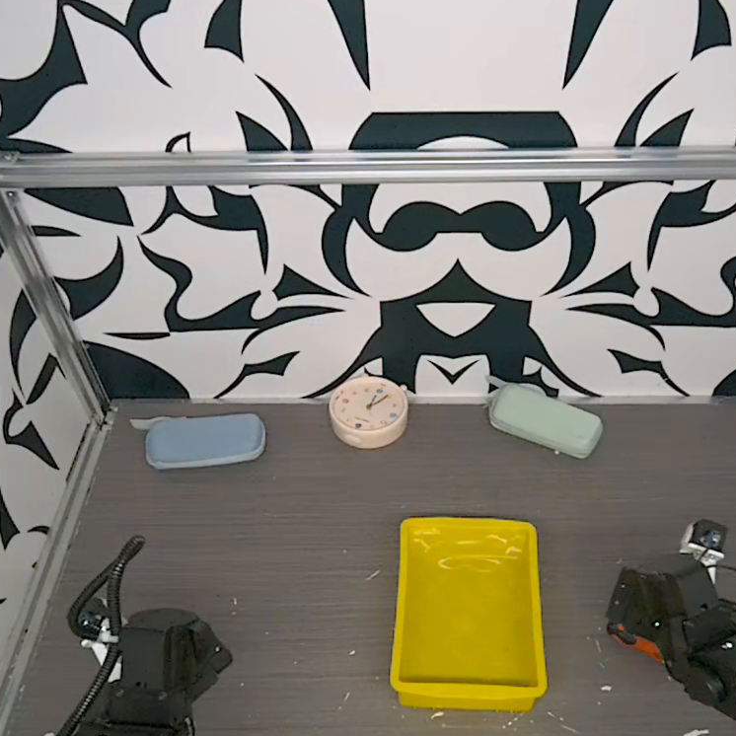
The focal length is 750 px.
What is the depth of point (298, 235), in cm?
105.6
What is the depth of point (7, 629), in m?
1.033
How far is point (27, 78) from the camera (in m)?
0.889
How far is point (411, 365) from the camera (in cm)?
122.4
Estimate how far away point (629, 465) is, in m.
1.196
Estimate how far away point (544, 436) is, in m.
1.181
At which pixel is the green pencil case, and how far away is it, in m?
(526, 411), 1.195 m
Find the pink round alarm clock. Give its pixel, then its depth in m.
(368, 414), 1.186 m
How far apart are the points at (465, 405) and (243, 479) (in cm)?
37.3
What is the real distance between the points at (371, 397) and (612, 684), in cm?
57.1
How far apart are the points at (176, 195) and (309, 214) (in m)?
0.178
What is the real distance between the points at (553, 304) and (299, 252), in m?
0.389
